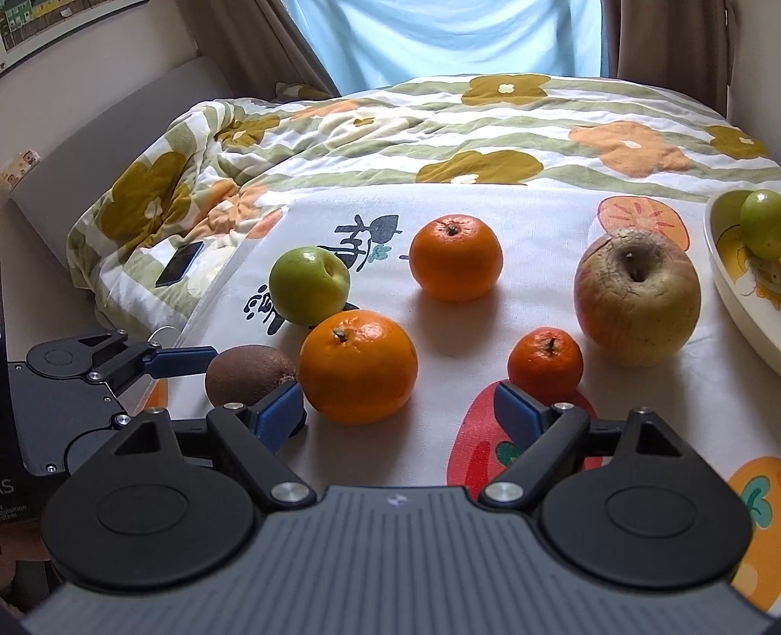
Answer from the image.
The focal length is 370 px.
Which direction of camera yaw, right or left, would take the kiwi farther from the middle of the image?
Right.
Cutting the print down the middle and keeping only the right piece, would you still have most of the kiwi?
No.
